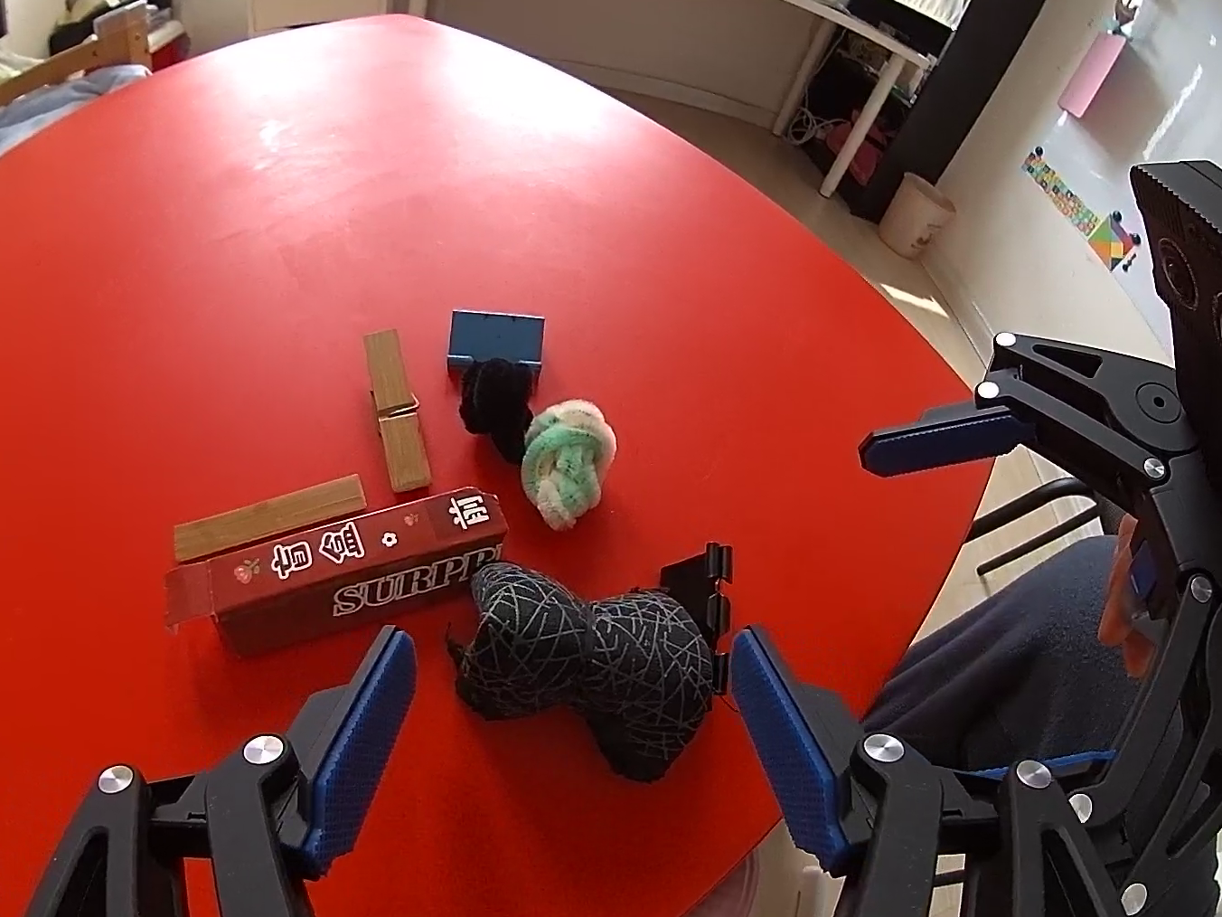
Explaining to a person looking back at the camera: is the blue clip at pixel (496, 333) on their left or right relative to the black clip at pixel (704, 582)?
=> Right.
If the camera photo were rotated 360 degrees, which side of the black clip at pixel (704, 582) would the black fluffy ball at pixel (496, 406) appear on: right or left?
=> Left.
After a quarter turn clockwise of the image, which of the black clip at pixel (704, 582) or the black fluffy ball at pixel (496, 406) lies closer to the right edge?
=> The black fluffy ball.
